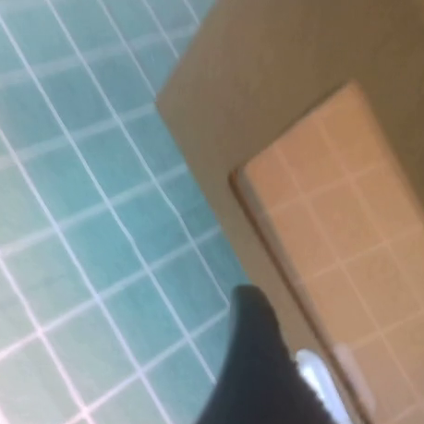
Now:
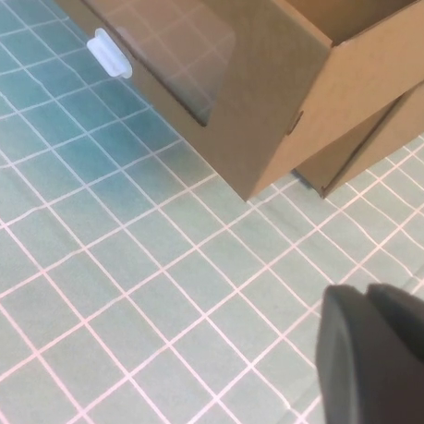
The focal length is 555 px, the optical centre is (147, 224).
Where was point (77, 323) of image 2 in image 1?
out of view
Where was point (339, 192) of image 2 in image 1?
out of view
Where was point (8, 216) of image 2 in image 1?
out of view
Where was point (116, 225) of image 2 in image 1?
out of view
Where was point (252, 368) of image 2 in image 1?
out of view
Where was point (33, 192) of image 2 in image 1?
out of view
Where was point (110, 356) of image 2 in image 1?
out of view
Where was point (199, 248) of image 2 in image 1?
out of view
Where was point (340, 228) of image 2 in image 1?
out of view
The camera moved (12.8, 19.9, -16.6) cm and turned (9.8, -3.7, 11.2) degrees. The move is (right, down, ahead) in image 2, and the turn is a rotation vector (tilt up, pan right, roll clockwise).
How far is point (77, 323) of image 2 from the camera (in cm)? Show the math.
In image 1: out of view, so can't triangulate
Depth ~ 38.1 cm
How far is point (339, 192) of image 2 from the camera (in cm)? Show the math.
In image 1: out of view, so can't triangulate
Depth ~ 54.9 cm
